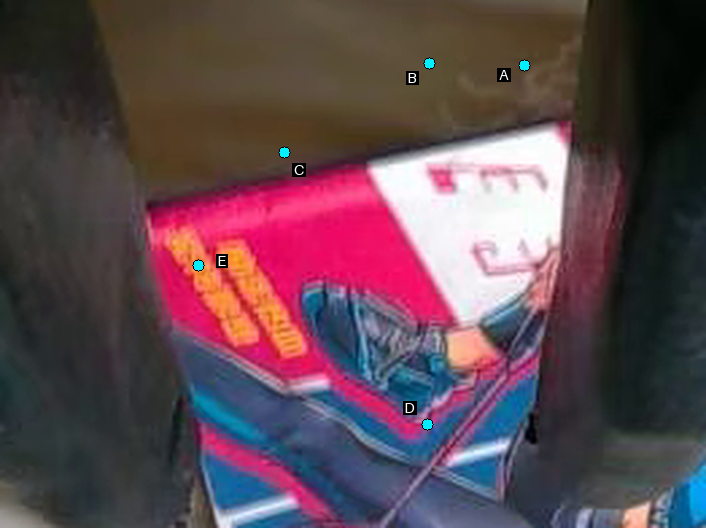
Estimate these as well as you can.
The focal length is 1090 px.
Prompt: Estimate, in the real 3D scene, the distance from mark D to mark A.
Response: 8.9 cm

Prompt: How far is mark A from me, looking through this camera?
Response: 26.4 cm

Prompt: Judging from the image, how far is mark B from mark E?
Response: 7.6 cm

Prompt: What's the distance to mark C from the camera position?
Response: 25.5 cm

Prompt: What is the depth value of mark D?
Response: 24.7 cm

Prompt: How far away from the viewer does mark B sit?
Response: 26.5 cm

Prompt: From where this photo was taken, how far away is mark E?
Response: 23.8 cm

